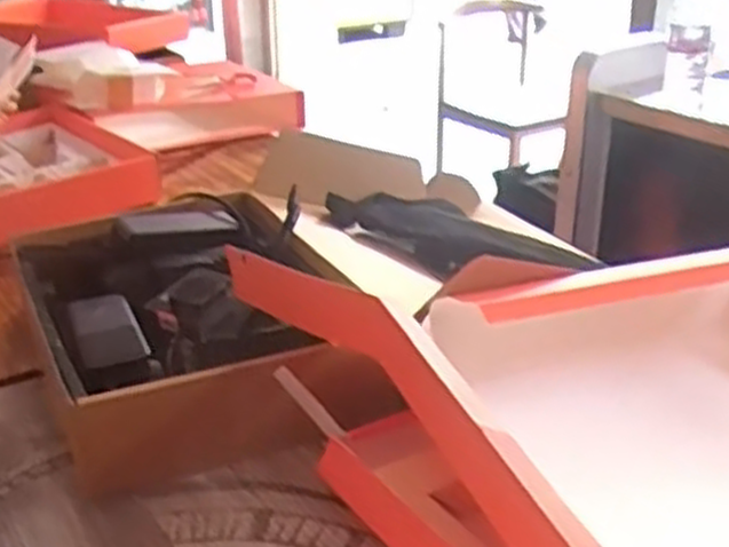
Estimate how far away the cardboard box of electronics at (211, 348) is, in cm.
83.0
